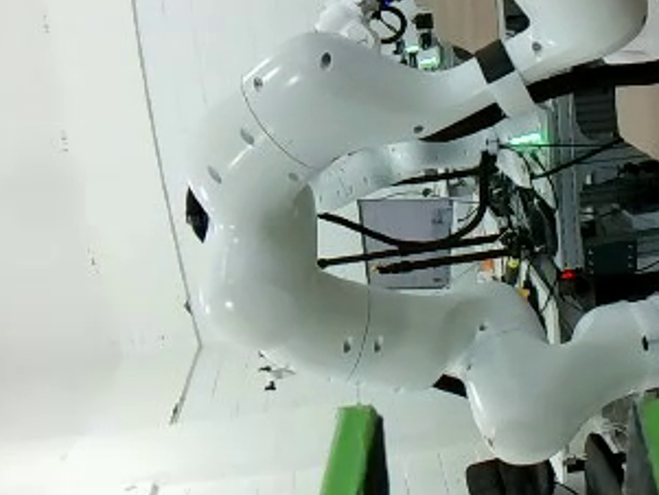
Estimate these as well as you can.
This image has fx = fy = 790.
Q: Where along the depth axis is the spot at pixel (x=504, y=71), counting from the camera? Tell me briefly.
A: The depth is 0.61 meters.
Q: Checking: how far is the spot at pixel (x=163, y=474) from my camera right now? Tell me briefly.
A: Roughly 3.63 meters from the viewpoint.
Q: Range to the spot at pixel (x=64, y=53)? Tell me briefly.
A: Roughly 4.21 meters.
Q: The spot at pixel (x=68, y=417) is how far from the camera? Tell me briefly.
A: The depth is 4.21 meters.
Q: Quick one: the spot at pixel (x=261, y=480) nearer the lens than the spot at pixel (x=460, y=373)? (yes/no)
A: No
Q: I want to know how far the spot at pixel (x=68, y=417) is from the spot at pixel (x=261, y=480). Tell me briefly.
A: Best guess: 1.34 meters.
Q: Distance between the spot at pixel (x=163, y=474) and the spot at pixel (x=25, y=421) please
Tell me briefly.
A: Approximately 1.09 meters.
